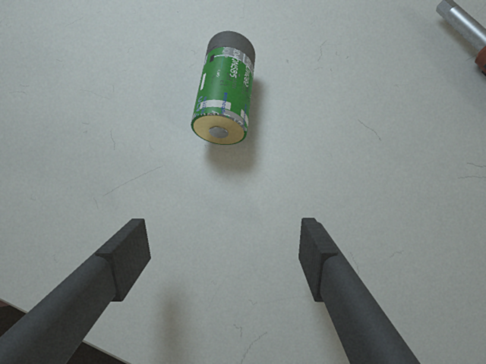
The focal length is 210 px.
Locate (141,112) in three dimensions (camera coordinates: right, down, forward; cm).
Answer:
(-7.7, -5.3, 15.9)

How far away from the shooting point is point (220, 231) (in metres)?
0.120

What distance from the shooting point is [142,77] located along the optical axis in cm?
17.1

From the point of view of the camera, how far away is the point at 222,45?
0.407 ft

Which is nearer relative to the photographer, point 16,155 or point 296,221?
point 296,221

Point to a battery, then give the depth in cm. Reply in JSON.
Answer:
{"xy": [225, 89], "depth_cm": 11.3}

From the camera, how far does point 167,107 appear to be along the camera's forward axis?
0.157 m

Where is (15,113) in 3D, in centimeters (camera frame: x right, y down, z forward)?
(-19.2, -5.8, 17.7)

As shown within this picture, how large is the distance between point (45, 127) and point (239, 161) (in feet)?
0.531

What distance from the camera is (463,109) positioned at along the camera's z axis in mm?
125

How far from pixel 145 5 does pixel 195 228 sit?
0.226 m

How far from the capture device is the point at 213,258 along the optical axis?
0.115m

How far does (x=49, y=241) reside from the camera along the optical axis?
0.435ft

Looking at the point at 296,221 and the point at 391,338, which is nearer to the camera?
the point at 391,338

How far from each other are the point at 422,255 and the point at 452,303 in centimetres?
2.2

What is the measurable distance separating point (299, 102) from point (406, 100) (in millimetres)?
66

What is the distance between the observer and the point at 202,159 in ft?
0.452

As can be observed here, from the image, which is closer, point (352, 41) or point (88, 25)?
point (352, 41)
